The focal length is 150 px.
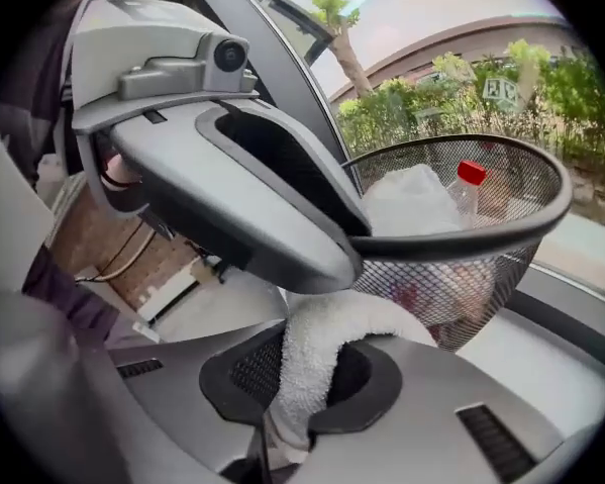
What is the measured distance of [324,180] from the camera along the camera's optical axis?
0.09 meters

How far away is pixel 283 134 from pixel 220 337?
119 millimetres

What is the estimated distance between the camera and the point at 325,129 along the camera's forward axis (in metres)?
0.34

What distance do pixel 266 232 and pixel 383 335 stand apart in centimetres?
6.4

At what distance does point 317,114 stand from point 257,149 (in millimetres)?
342

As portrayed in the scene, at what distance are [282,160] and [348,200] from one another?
54 mm

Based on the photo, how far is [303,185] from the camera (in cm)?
9.8

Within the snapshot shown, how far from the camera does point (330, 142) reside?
13.75 inches

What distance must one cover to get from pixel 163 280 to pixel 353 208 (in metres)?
2.69

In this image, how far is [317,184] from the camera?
0.307 ft

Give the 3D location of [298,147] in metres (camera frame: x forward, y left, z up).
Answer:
(0.091, 0.003, 0.062)

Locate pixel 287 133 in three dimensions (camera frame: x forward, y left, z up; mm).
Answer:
(88, 10, 71)

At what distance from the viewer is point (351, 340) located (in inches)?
2.16

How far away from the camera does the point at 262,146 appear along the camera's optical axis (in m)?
0.10

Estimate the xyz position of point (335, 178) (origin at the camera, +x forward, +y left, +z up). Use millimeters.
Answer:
(89, -20, 39)

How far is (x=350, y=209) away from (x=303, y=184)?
0.117 ft

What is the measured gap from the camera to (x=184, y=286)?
1810 mm

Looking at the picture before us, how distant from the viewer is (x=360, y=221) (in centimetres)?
8.6
